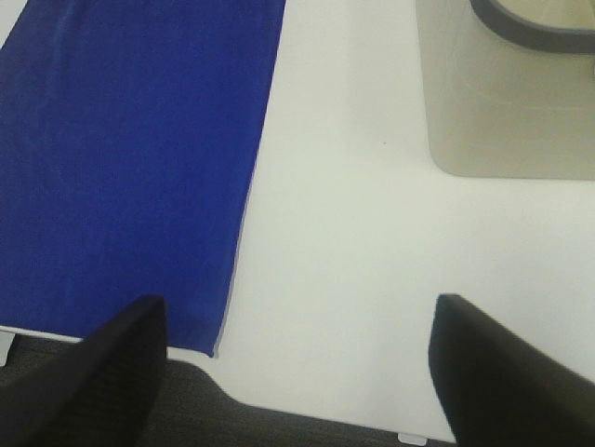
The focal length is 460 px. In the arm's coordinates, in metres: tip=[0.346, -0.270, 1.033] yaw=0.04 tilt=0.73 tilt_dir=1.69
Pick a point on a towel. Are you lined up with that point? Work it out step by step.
Towel: at (131, 158)
Spot straight below the gripper: (315, 367)
Gap right in the image: about -0.192 m
Gap up in the image: about 0.211 m
Image right, in the arm's axes = (cos(yaw), sin(yaw)) = (cos(0.04), sin(0.04)) = (0.999, 0.040)
Image up, in the arm's axes = (-sin(yaw), cos(yaw)) = (-0.040, 0.999)
Move = gap right * image right + gap up * image up = -0.192 * (0.999, 0.040) + 0.211 * (-0.040, 0.999) = (-0.200, 0.203) m
Goal = tip + move = (0.346, -0.270) + (-0.200, 0.203) = (0.146, -0.067) m
Distance to move = sqrt((-0.200)^2 + 0.203^2) = 0.285 m
Lined up (within 0.02 m)? 0.285 >= 0.02, so no
